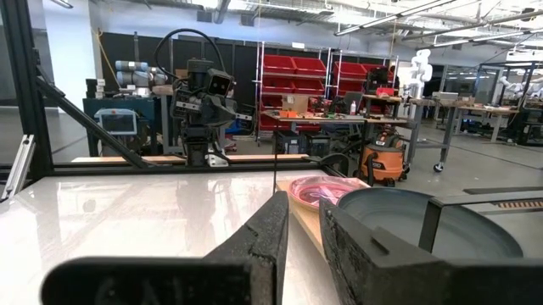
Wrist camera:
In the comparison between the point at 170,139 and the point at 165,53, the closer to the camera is the point at 170,139.
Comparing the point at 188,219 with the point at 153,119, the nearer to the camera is the point at 188,219.
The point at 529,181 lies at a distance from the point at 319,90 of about 2.78 m.
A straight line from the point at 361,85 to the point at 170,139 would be 2.75 m long.
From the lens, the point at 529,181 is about 3.26 m away.
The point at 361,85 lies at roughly 3.99 m from the camera.
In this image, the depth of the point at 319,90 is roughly 3.83 m.
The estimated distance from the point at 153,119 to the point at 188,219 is 2.30 m.
